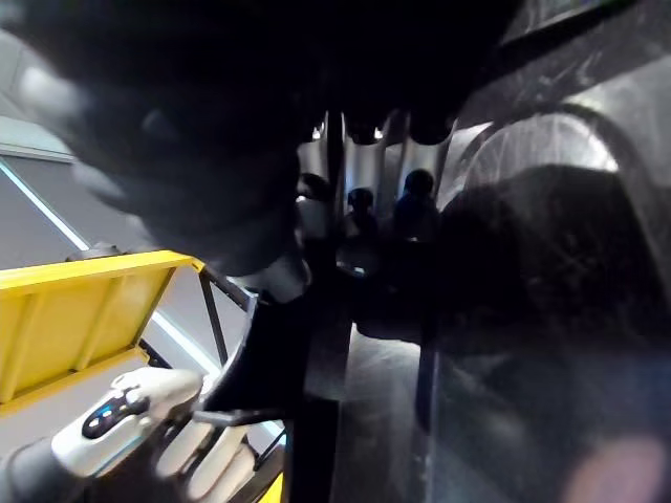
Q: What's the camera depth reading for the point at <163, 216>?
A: It's 0.068 m away.
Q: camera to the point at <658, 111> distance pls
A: That's 0.084 m.
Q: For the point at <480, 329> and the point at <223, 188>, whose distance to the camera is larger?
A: It's the point at <480, 329>.
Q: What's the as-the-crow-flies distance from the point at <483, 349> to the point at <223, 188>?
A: 0.089 m
